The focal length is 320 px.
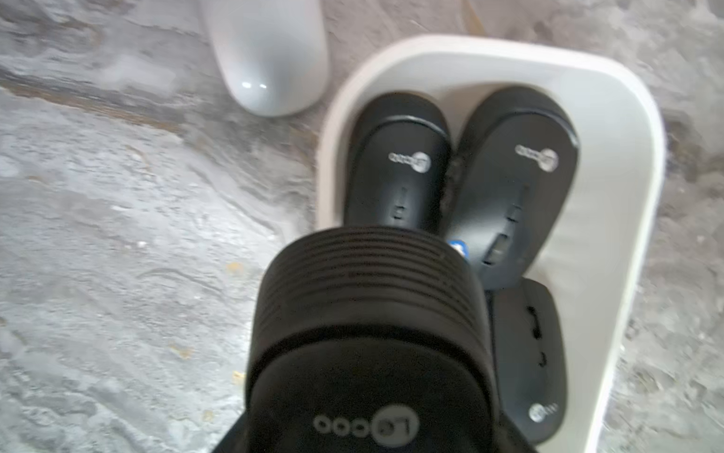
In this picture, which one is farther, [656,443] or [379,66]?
[656,443]

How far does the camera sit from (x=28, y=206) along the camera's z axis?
0.563 feet

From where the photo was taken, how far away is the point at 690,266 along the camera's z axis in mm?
241

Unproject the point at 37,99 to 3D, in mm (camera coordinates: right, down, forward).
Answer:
(-161, -59, 162)

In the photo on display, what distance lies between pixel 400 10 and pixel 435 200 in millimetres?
100

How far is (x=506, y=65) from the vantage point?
0.429 feet

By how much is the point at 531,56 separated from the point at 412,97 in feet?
0.181

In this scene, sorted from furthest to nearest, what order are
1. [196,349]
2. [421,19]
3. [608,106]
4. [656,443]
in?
[656,443]
[196,349]
[421,19]
[608,106]

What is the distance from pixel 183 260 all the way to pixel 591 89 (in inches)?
8.88

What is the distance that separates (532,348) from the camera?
0.180 meters

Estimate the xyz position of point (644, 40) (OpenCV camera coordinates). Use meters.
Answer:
(0.179, -0.110, 0.196)

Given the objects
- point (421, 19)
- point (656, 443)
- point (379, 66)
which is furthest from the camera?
point (656, 443)

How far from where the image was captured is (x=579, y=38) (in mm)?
191

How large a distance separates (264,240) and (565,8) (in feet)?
0.728

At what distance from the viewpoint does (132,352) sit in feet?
0.643

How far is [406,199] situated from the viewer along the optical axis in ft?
0.538

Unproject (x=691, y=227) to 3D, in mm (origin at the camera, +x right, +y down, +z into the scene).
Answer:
(250, 1, 233)

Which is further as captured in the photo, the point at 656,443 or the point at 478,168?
the point at 656,443

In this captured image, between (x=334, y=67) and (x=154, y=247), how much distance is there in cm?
14.0

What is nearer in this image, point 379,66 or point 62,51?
point 379,66

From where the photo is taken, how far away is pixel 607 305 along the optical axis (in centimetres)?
17.0

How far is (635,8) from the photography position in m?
0.191

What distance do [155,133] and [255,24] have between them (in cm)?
7.7
